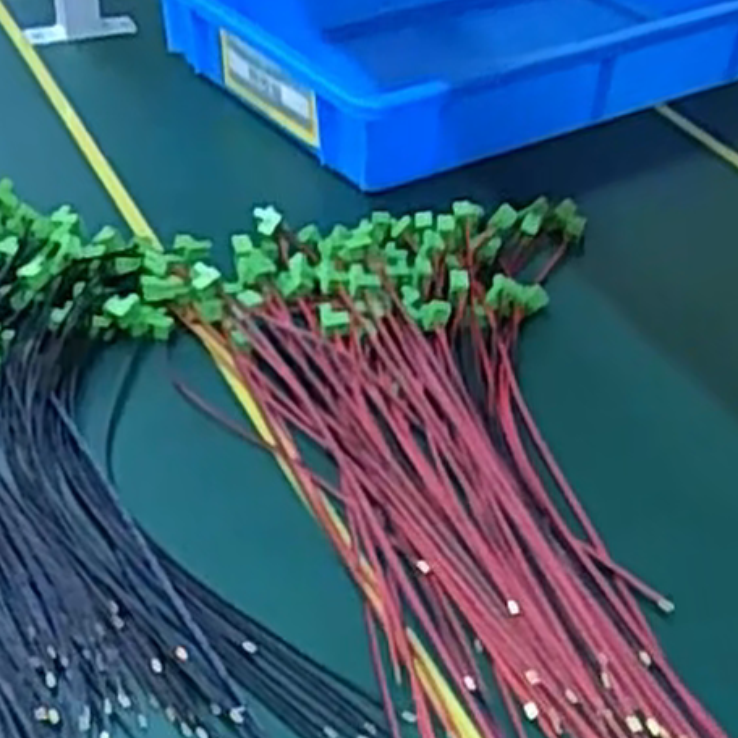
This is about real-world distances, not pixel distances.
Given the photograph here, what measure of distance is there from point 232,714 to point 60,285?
29.3cm

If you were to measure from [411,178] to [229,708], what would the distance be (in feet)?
1.504

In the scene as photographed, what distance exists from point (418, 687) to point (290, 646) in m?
0.057

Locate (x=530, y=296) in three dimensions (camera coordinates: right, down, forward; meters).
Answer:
(0.094, -0.042, 0.742)

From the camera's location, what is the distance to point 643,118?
0.968 metres

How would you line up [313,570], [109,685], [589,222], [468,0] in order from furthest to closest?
[468,0] > [589,222] > [313,570] > [109,685]

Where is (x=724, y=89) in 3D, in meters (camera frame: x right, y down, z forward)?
(0.294, -0.230, 1.055)

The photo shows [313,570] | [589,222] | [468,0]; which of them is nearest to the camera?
[313,570]

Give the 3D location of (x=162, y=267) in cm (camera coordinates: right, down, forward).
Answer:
(-11.6, -5.7, 71.9)

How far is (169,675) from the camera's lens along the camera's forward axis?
513mm

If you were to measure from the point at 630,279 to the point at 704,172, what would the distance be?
15.7 cm

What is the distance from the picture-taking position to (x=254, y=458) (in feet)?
2.084

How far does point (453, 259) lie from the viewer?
753mm

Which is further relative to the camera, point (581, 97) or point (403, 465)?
point (581, 97)

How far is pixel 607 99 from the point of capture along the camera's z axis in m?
0.943

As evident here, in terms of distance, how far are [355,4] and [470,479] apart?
0.597 m

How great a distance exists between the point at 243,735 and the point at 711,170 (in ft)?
1.898

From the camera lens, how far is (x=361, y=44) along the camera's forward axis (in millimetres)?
1073

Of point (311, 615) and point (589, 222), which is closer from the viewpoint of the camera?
point (311, 615)

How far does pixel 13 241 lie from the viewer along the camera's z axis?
72.5 centimetres

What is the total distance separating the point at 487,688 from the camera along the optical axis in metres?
0.522

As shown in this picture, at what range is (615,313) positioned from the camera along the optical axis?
0.765 m

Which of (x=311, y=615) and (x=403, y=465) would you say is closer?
(x=311, y=615)
